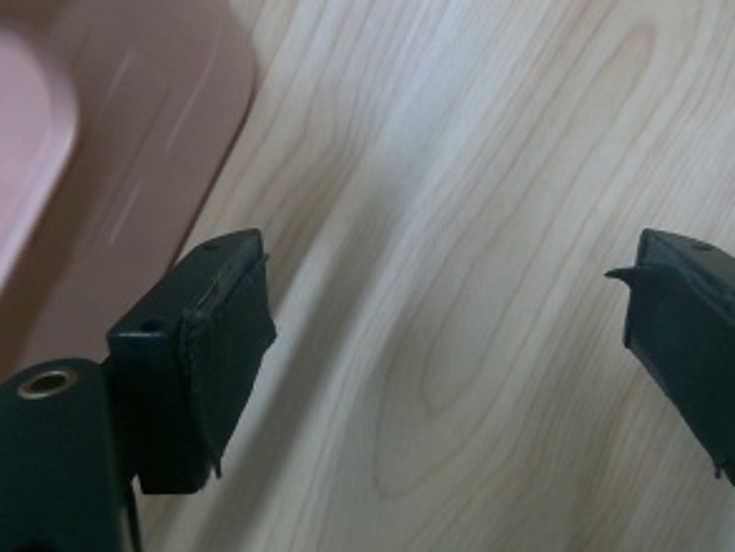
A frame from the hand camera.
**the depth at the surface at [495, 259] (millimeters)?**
Roughly 126 millimetres

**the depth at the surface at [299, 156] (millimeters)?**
Roughly 146 millimetres

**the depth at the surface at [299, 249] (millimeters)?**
Roughly 141 millimetres

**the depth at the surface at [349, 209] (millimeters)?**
Roughly 139 millimetres

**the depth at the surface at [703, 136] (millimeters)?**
Roughly 117 millimetres

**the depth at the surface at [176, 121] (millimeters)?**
Roughly 128 millimetres

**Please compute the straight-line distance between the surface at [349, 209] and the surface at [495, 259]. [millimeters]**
Roughly 39 millimetres

